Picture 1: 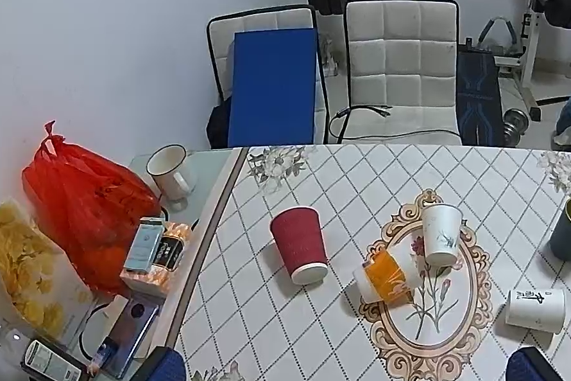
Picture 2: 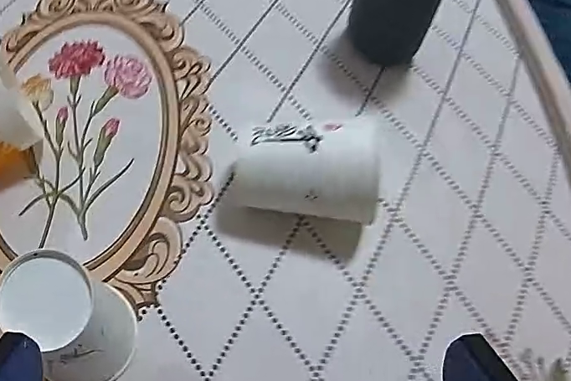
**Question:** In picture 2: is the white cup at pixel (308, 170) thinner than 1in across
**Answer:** no

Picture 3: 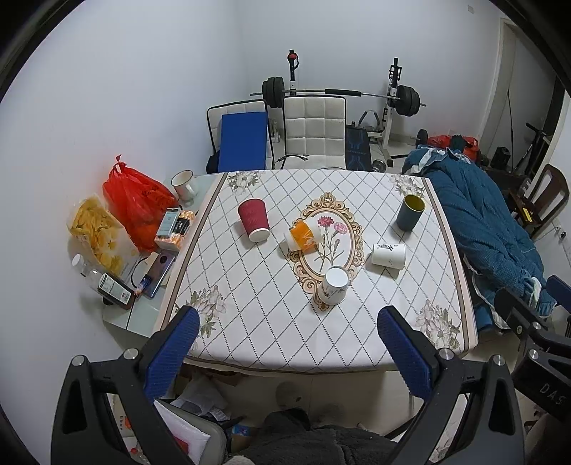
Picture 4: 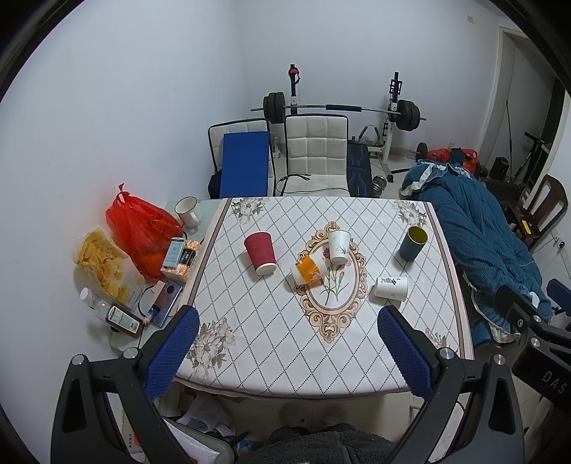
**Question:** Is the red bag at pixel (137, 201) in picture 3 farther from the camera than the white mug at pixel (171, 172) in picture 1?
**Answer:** no

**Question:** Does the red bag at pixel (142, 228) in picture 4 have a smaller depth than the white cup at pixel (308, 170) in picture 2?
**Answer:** no

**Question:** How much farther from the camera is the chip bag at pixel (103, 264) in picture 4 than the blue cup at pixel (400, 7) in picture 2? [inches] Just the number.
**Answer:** 6.1

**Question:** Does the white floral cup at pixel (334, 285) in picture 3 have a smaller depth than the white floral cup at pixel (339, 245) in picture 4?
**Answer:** yes

